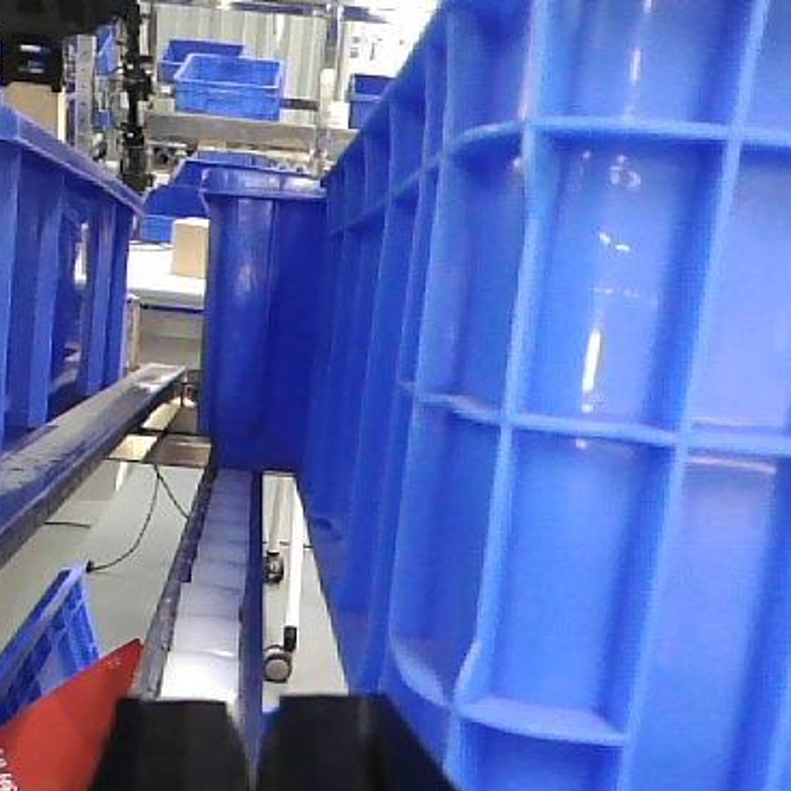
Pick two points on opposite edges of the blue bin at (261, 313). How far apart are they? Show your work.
True size ≈ 17.1 cm
Endpoints: (257, 468), (266, 172)
Size in the image = √((266 − 257)² + (468 − 172)²) = 296 px
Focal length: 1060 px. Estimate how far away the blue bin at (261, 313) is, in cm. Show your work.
Depth = focal length × true size ÷ size in the image = 1060 × 17.1 ÷ 296 = 61.2 cm
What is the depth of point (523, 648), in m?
0.201
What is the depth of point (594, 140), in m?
0.181
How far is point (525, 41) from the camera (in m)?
0.186
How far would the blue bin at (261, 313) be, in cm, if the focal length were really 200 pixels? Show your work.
Depth = focal length × true size ÷ size in the image = 200 × 17.1 ÷ 296 = 11.6 cm
